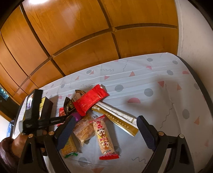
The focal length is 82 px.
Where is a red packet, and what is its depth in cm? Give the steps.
Location: (90, 100)
Edge pixels: (77, 111), (103, 88)
Span in the image = √((103 - 77)² + (111 - 88)²) = 35 px
True span ≈ 11.7 cm
Distance = focal length × true span / span in the image = 82 × 11.7 / 35 = 27.4 cm
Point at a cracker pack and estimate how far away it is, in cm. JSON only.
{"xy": [68, 147], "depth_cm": 18.1}
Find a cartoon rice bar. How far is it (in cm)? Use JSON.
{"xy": [104, 138], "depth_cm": 17.1}
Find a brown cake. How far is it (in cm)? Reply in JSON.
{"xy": [83, 130], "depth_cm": 20.5}
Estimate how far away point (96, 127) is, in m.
0.19
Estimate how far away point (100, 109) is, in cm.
24.2
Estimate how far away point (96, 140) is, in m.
0.20
